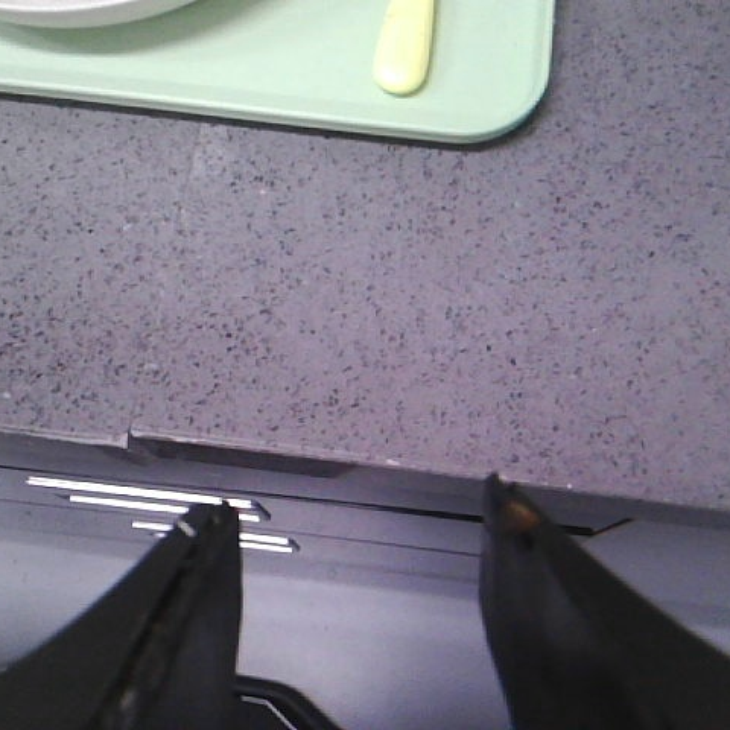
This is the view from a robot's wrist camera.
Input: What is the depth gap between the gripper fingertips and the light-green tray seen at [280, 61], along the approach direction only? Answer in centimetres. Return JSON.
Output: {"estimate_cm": 24.8}
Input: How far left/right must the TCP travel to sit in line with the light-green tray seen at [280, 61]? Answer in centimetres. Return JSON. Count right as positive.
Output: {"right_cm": -3.1}
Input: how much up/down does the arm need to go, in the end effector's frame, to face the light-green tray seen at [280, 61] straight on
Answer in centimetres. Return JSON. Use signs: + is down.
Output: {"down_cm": -7.2}
